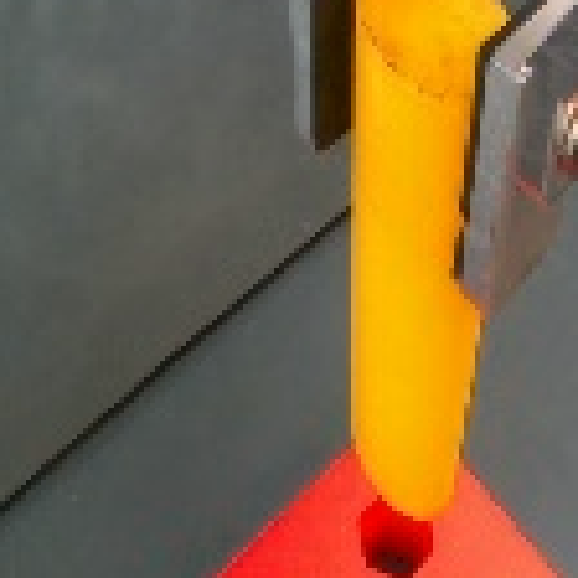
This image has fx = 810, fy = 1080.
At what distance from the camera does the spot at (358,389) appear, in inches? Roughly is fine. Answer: 8 in.
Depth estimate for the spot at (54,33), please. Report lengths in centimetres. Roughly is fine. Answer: 43 cm.
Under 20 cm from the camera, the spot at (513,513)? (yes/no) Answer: No.
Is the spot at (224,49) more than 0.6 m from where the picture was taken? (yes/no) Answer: No.
